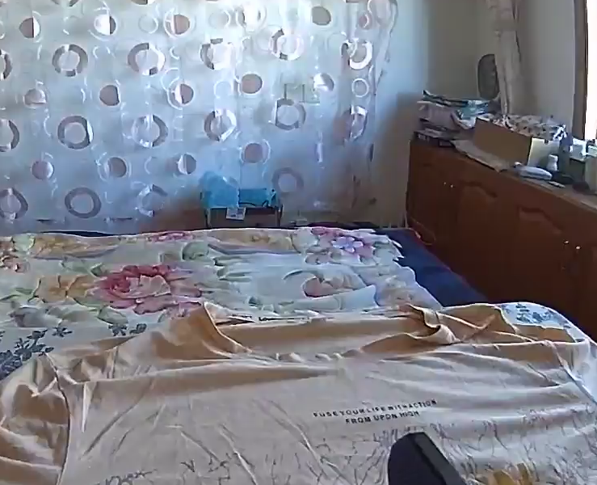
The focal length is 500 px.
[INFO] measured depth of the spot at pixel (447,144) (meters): 2.20
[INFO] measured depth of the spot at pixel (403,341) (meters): 0.45
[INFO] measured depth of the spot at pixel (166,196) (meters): 2.10
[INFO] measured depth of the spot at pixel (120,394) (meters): 0.34
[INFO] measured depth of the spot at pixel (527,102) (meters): 2.12
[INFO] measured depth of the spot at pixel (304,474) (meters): 0.29
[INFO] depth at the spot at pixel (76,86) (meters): 1.84
